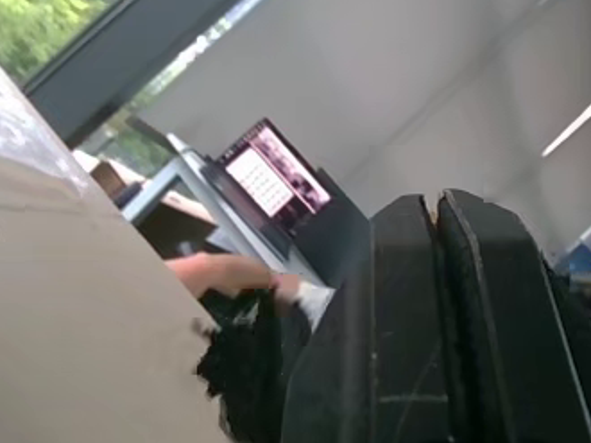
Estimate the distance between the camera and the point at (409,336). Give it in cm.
6.6

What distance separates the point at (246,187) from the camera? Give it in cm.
131.1

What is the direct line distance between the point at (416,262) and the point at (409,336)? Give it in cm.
1.1

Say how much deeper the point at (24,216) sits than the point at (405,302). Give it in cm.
49.2

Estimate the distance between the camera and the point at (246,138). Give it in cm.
129.7

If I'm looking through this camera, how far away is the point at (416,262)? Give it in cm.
7.5

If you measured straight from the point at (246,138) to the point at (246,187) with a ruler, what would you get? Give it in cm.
8.9

